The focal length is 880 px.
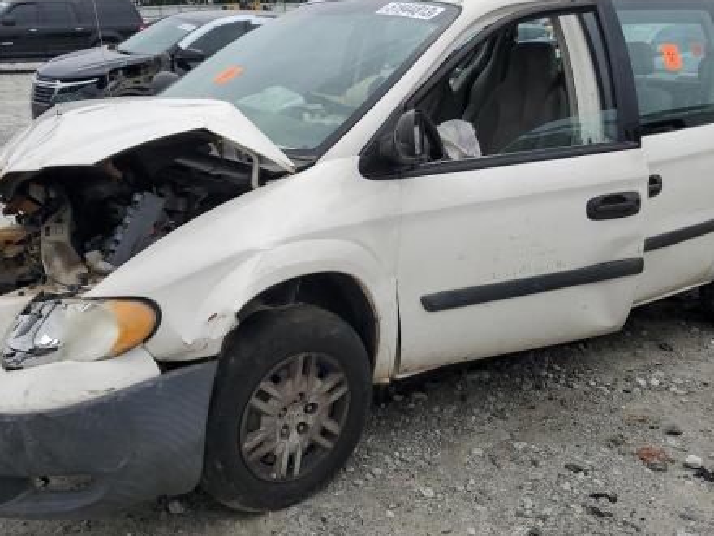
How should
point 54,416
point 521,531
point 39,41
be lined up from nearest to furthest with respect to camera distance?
point 54,416 → point 521,531 → point 39,41

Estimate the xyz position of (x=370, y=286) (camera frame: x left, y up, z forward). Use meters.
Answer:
(-0.05, -0.06, 3.06)

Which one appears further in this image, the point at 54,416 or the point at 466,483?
the point at 466,483

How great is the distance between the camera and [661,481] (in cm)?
328

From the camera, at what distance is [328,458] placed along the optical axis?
3116 millimetres

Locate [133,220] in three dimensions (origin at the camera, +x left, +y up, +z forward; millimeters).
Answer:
(747, 161, 2971)

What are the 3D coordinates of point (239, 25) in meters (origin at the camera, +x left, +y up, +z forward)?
(1.57, 3.25, 11.71)

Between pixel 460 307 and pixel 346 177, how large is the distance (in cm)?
69

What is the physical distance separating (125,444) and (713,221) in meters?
3.00

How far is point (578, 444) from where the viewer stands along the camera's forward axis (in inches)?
140

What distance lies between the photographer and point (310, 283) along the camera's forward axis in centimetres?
312

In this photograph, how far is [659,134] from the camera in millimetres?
3856

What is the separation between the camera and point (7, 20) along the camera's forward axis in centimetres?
1978

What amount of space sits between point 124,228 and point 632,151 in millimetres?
2102

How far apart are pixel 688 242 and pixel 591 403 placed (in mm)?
931

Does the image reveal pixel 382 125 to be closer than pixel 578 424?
Yes

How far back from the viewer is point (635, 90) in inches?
148

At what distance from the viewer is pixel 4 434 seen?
8.17 ft

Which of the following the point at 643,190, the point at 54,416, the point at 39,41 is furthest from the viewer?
the point at 39,41

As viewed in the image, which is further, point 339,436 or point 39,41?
point 39,41

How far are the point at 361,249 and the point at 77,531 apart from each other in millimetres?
1319

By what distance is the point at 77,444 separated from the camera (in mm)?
2509

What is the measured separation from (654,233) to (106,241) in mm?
2351
